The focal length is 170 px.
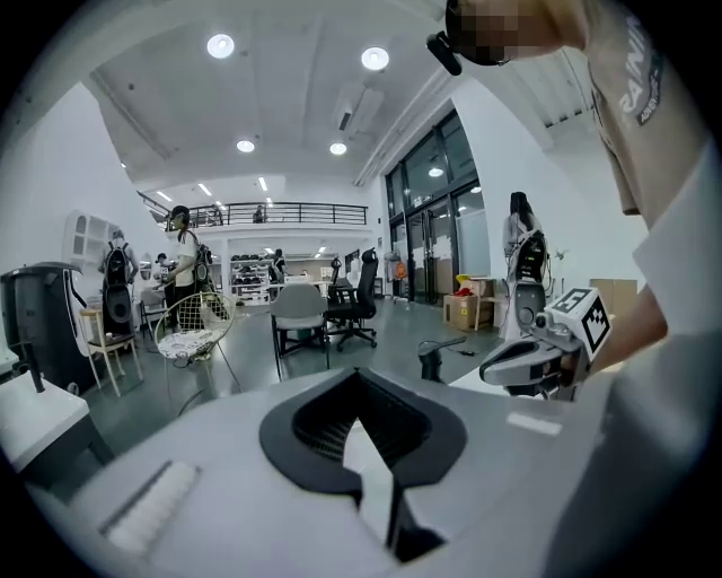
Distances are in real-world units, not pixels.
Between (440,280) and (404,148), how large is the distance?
3.98m

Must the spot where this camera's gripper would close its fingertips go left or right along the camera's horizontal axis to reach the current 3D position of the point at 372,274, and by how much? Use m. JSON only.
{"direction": "right", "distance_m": 0.153}

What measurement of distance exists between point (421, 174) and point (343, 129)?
244.1 cm

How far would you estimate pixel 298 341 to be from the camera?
6.326 feet

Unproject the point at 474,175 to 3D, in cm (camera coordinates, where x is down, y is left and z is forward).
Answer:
(-215.2, -222.4, 254.5)

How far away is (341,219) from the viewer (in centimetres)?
586.8

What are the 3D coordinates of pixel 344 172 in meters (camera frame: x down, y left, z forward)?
(-4.434, 0.532, 5.796)

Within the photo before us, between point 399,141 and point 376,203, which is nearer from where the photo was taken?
point 399,141

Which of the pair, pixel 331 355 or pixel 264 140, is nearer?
pixel 331 355

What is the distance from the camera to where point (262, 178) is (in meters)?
5.12

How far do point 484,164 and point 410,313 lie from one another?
3133 millimetres

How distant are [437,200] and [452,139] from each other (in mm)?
1570

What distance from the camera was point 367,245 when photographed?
631.2cm

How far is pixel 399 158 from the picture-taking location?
457.6cm

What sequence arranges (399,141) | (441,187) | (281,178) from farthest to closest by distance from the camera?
1. (281,178)
2. (399,141)
3. (441,187)

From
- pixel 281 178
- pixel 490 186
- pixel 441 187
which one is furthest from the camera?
pixel 281 178

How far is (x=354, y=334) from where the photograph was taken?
1.98 m

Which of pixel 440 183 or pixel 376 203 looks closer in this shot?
pixel 440 183

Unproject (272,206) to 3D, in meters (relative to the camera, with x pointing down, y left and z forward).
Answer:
(-2.869, 3.025, 5.285)

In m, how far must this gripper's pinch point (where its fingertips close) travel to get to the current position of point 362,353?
1.74

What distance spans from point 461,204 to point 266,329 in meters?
4.59

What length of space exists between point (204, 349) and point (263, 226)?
5258mm

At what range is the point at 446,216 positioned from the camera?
3560 mm

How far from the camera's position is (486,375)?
0.528 ft

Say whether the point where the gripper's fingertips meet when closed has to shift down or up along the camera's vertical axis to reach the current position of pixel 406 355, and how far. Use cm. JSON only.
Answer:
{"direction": "down", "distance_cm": 63.8}

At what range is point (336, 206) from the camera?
227.10 inches

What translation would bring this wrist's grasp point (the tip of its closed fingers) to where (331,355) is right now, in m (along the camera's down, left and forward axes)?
(0.657, 0.295, 1.591)
